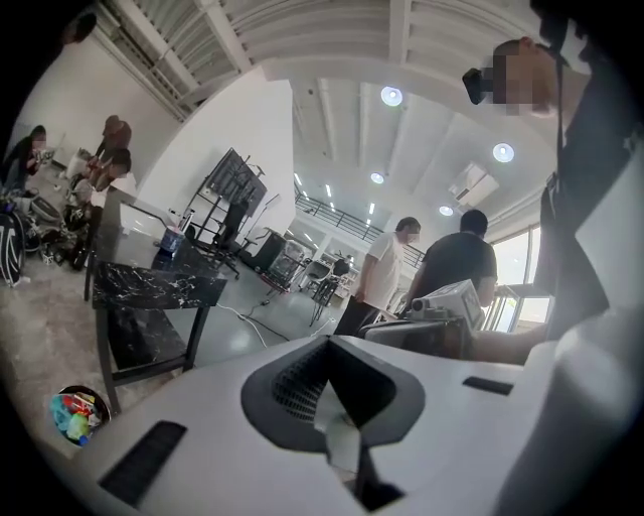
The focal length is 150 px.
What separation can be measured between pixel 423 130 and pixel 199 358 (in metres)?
6.81

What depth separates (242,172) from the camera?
2.07m

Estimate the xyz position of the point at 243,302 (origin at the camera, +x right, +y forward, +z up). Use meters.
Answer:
(-0.973, 1.634, -0.520)

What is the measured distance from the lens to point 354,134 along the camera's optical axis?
5252 mm

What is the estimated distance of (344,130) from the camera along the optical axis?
5266 mm

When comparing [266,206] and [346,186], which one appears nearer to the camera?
[266,206]

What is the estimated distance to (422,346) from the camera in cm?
14.7

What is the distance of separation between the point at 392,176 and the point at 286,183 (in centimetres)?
505.6

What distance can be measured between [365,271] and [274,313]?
1.31 m

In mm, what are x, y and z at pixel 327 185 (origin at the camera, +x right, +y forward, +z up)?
(142, 8767, 4478)

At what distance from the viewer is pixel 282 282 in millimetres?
3103

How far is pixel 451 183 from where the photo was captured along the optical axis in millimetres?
4507

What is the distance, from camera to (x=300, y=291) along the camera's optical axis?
4.05 meters

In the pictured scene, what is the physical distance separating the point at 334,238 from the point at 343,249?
0.68 m

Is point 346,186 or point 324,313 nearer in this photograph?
point 324,313

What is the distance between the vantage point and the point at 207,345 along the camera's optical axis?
77.1 cm

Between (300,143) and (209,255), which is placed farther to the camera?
(300,143)

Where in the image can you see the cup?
[172, 241]
